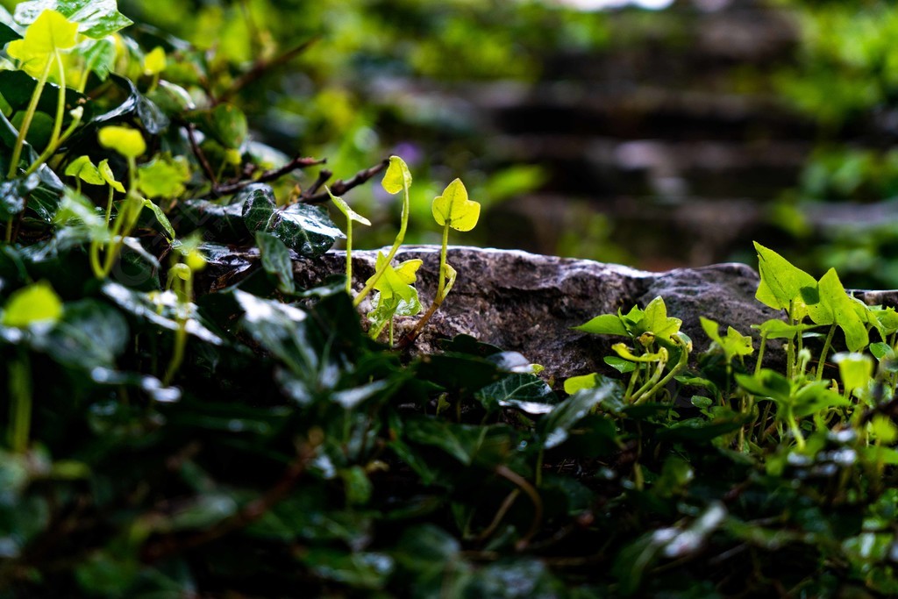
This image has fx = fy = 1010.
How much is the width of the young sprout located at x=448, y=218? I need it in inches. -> I'd put it at 0.8 inches.
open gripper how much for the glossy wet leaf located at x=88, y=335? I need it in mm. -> 41 millimeters, roughly.
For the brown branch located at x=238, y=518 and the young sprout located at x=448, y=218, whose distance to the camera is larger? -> That would be the young sprout.
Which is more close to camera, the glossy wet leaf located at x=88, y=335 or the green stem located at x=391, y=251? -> The glossy wet leaf, it seems.
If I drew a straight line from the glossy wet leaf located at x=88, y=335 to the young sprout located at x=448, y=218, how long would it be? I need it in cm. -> roughly 24.2 centimeters
